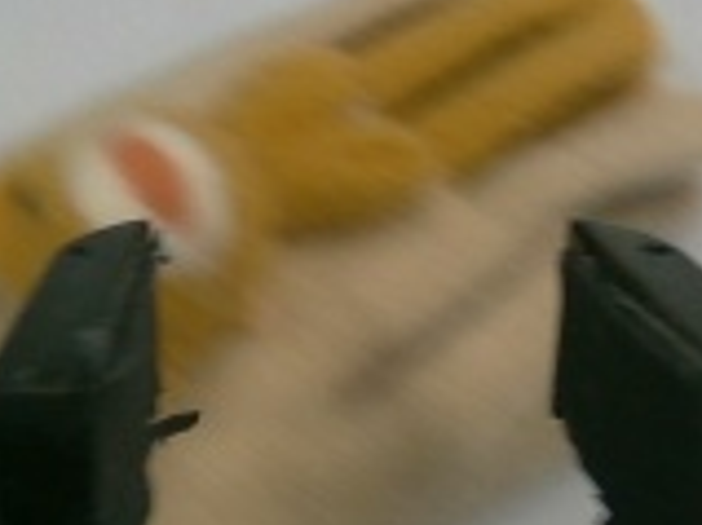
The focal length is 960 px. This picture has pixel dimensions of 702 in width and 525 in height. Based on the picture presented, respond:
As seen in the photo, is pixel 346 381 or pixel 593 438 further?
pixel 346 381

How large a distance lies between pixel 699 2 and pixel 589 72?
0.05 metres

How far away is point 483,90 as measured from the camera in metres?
0.19

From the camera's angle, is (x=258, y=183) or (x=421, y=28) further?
(x=421, y=28)

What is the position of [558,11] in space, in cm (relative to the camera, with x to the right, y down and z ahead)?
(4.1, -5.1, 19.5)

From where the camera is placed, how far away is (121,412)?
0.254 ft

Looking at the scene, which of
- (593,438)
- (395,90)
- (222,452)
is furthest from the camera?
(395,90)

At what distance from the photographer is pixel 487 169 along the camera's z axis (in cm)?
18.3

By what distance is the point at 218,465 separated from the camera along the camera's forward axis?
15.2 cm

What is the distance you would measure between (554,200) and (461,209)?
0.02 meters

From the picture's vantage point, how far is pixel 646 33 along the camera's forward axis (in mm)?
195

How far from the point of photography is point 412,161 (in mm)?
173

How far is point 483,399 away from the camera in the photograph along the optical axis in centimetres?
16.1

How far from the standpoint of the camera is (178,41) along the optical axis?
21.3cm

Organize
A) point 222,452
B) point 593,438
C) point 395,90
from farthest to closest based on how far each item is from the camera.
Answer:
point 395,90, point 222,452, point 593,438

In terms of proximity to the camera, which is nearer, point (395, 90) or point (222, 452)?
point (222, 452)

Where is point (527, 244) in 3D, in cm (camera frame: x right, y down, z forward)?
(3.1, -0.3, 17.5)

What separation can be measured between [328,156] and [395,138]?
13mm

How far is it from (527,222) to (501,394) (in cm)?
3.4

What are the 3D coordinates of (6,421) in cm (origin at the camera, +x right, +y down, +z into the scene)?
(-2.6, 1.2, 7.0)

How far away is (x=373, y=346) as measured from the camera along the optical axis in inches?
6.39

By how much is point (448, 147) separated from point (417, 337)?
3.9 cm
